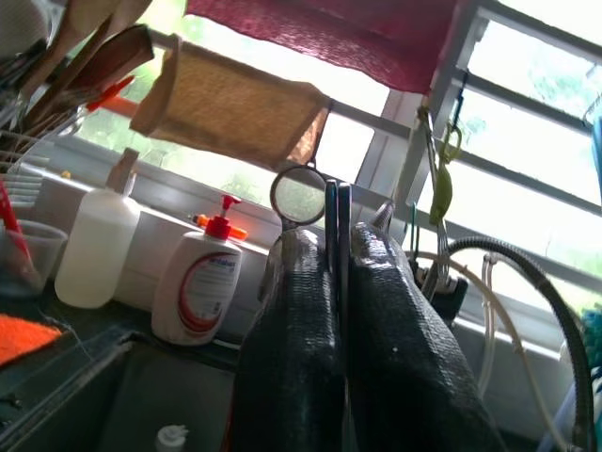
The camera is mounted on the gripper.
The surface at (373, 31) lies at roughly 53.0 centimetres from the camera.
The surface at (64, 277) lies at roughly 45.5 centimetres from the camera.
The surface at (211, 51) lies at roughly 52.0 centimetres from the camera.
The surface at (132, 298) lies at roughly 50.9 centimetres from the camera.
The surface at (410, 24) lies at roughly 53.1 centimetres from the camera.
